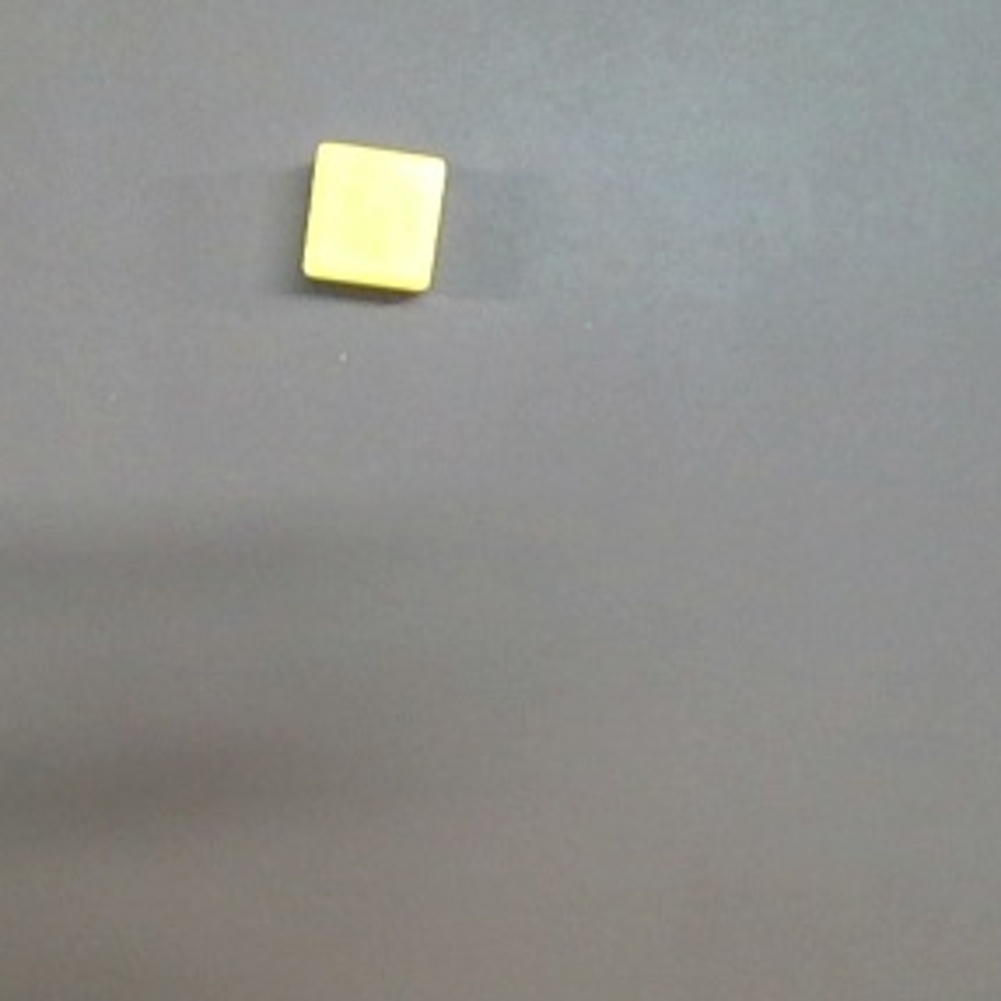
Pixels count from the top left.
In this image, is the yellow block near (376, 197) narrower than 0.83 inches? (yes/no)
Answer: no
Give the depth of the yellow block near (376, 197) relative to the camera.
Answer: approx. 520 millimetres
